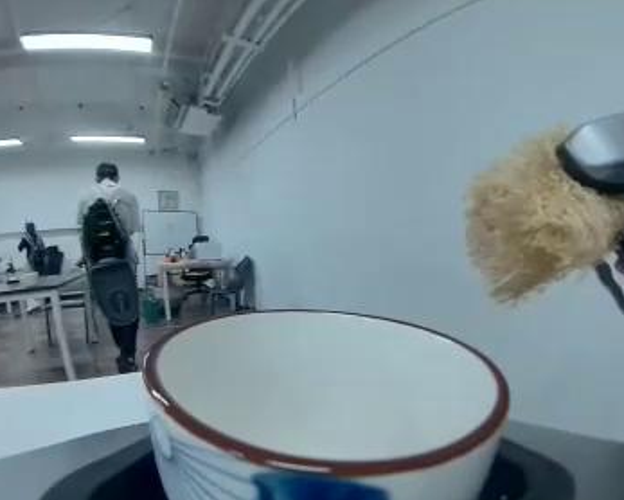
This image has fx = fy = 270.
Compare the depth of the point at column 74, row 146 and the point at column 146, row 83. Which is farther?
the point at column 74, row 146
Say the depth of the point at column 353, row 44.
around 1.84 m
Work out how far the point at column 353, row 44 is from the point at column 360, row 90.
around 0.44 m
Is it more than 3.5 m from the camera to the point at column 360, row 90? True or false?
false
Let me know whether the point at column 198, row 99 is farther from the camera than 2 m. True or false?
true
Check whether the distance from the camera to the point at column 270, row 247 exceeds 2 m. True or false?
true
